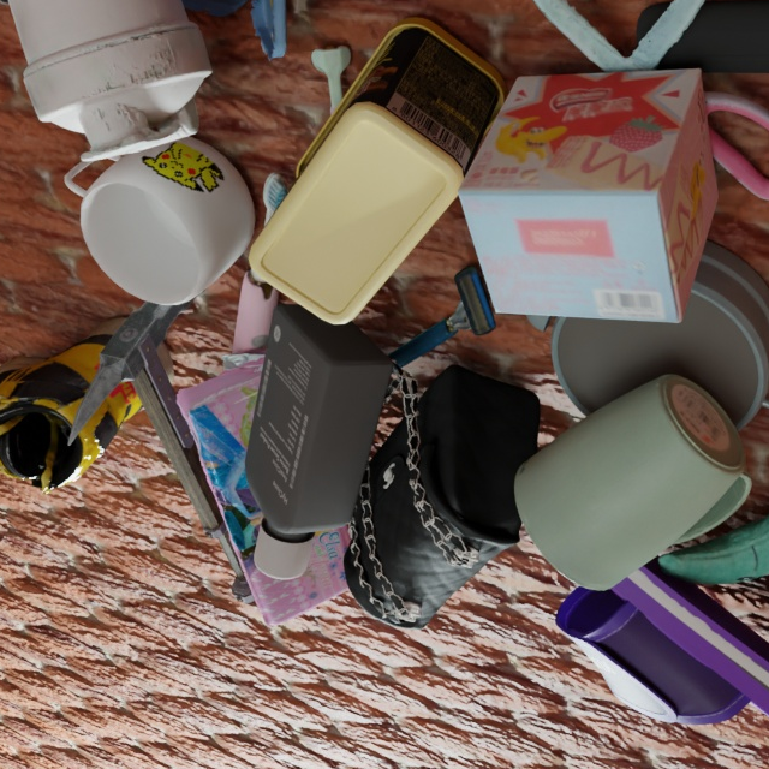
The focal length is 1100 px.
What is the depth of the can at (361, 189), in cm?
57.5
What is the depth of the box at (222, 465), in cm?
80.5
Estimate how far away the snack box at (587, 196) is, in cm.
51.8
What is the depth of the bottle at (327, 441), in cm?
70.0
